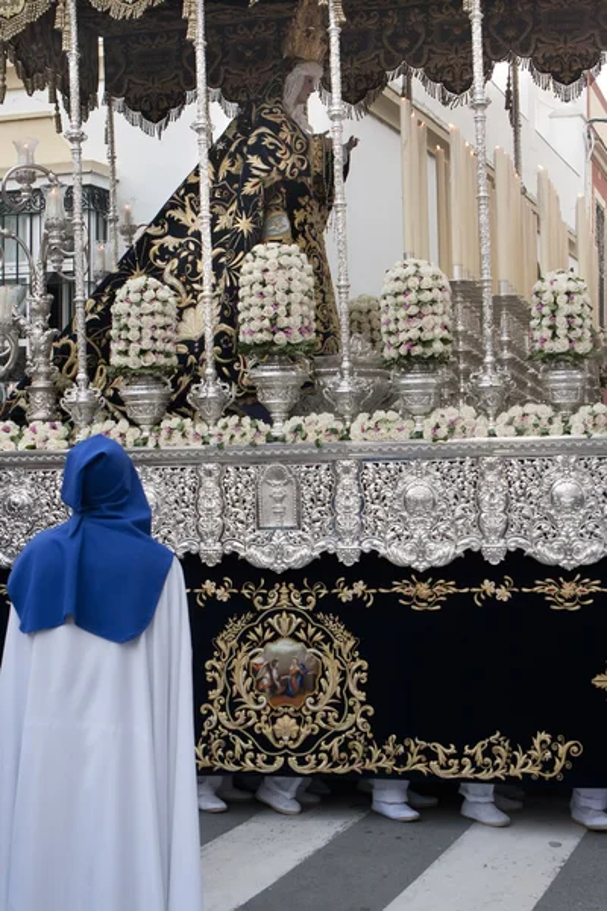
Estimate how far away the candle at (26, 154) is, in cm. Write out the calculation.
Endpoints: (25, 140), (25, 165)
Physical span ≈ 14.2 cm
Span in pixels = 165 - 140 = 25 px
Focal length ≈ 2490 px
Depth = focal length × physical span / span in pixels = 2490 × 14.2 / 25 = 1414.3 cm
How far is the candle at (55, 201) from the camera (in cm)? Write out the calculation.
Endpoints: (54, 184), (55, 222)
Physical span ≈ 20.7 cm
Span in pixels = √((55 - 54)² + (222 - 184)²) = 38 px
Depth = focal length × physical span / span in pixels = 2490 × 20.7 / 38 = 1356.4 cm
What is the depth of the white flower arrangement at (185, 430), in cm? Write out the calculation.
Endpoints: (157, 433), (207, 431)
Physical span ≈ 23.1 cm
Span in pixels = √((207 - 157)² + (433 - 431)²) = 50 px
Depth = focal length × physical span / span in pixels = 2490 × 23.1 / 50 = 1150.4 cm
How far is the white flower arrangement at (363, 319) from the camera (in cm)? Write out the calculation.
Endpoints: (371, 295), (374, 350)
Physical span ≈ 32.0 cm
Span in pixels = √((374 - 371)² + (350 - 295)²) = 55 px
Depth = focal length × physical span / span in pixels = 2490 × 32.0 / 55 = 1448.7 cm
